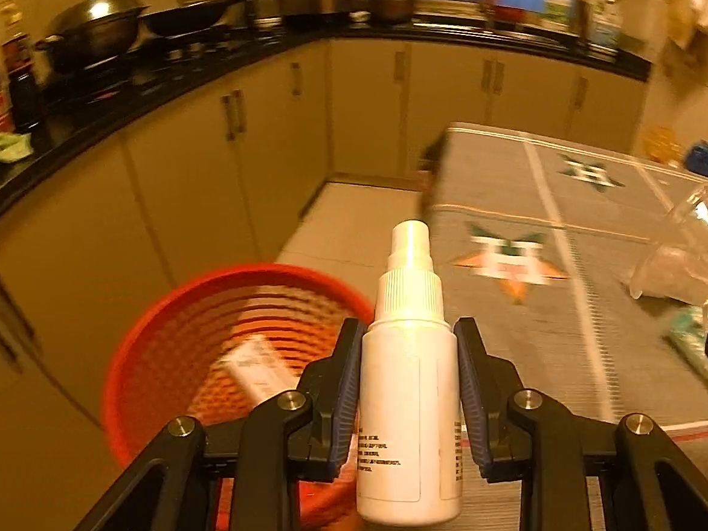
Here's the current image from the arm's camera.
**Question:** Which vertical rule-of-thirds line is the black pan at (x=196, y=12) farther from: right or left?
**Answer:** right

**Question:** Pushing the black pan at (x=196, y=12) rightward: does that bring it nearer the image centre?
**Answer:** yes

